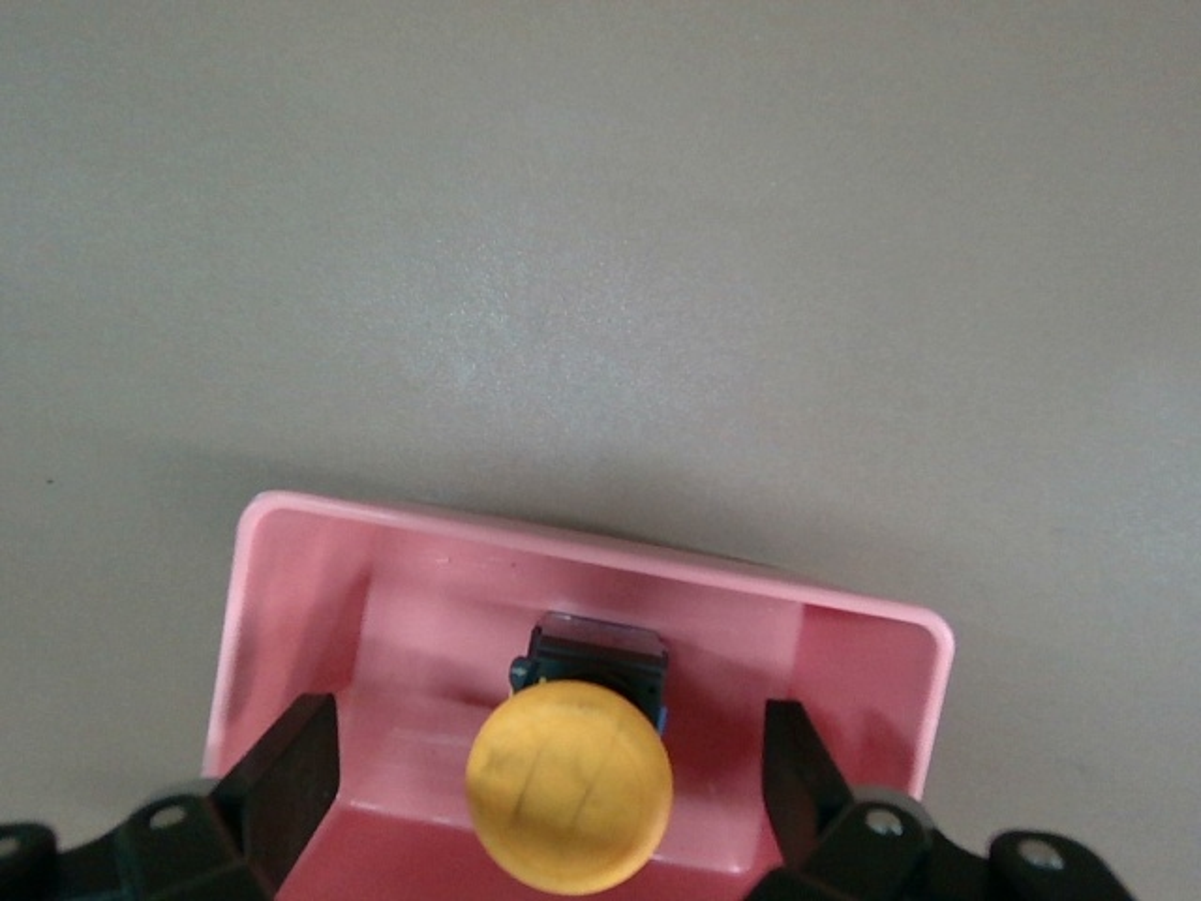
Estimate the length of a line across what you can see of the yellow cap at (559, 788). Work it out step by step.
Actual size ≈ 3.7 cm
Edge pixels: (468, 788), (670, 788)
Size in the image = 670 - 468 = 202 px
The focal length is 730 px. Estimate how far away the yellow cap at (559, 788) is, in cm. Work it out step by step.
Distance = focal length * actual size / size in the image = 730 * 3.7 / 202 = 13.4 cm
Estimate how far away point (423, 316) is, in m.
0.210
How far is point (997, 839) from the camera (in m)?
0.100
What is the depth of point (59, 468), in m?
0.209
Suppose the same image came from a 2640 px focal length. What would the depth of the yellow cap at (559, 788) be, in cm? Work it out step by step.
Distance = focal length * actual size / size in the image = 2640 * 3.7 / 202 = 48.4 cm
